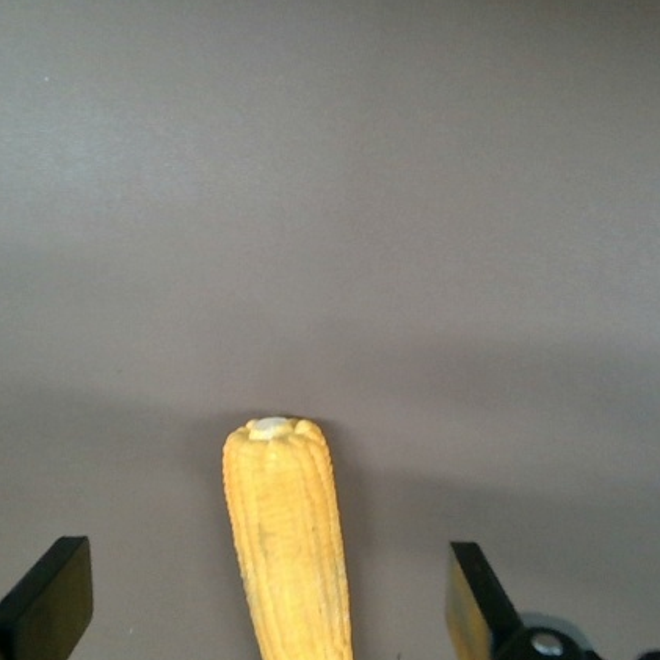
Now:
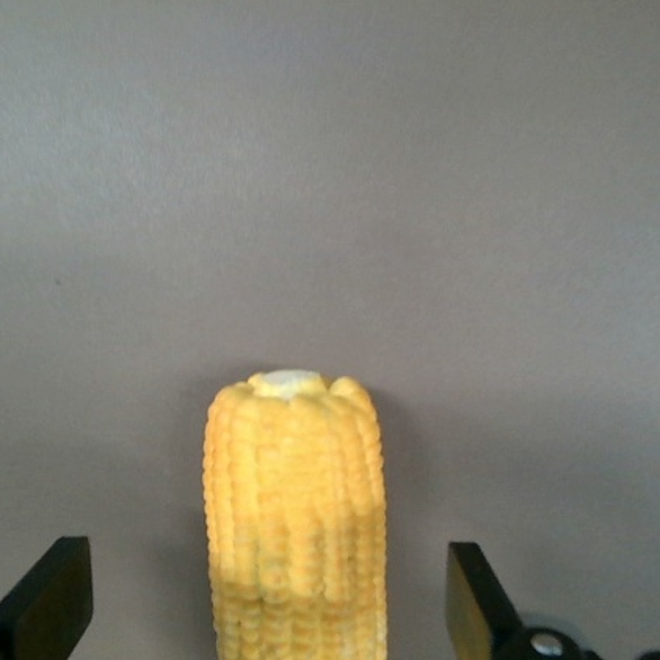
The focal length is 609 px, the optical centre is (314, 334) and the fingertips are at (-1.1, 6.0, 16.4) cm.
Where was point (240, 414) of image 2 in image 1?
[242, 453]
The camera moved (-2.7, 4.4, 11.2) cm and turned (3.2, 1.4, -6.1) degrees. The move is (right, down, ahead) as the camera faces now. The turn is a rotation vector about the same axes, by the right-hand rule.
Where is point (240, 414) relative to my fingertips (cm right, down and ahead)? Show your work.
In image 1: (242, 453)
Lens distortion: small
Corrected for the turn = (242, 453) rotated by (-3.2, -1.4, 6.1) degrees = (212, 480)
Parallax in y = 480 - 414 = 66 px
Pixels from centre = 480 - 334 = 146 px
Depth = (focal length * move down - pixels from centre * move ahead) / parallax = (609 * 4.4 - 146 * 11.2) / 66 = (2679.6 - 1635.2) / 66 = 1044.4 / 66 = 15.8 cm
Right of the camera = (x - centre x) * depth / focal length = (240 - 314) * 15.8 / 609 = -1.9 cm
Down from the camera = (y - centre y) * depth / focal length = (414 - 334) * 15.8 / 609 = 2.1 cm
Offset = (right, down, depth) - fingertips = (-1.9, 2.1, 15.8) - (-1.1, 6.0, 16.4) = (-0.8, -3.9, -0.6) cm
Is that point where the fingertips would close? no
